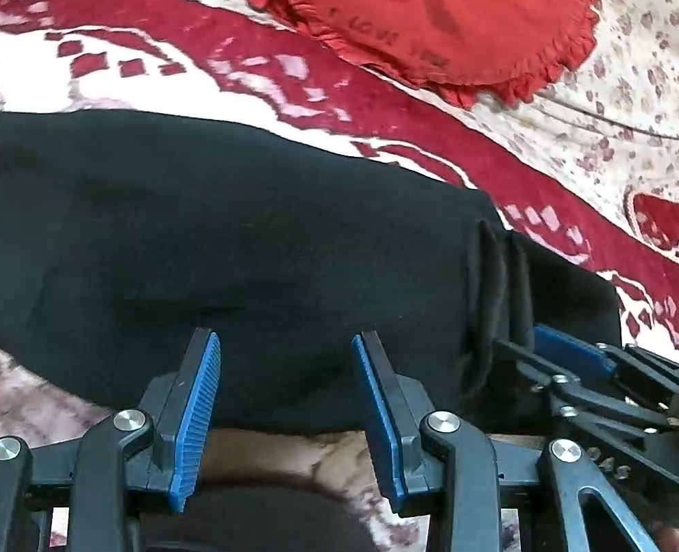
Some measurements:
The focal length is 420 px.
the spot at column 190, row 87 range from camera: 243 millimetres
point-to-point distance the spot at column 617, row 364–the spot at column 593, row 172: 476 millimetres
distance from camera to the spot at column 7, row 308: 131 millimetres
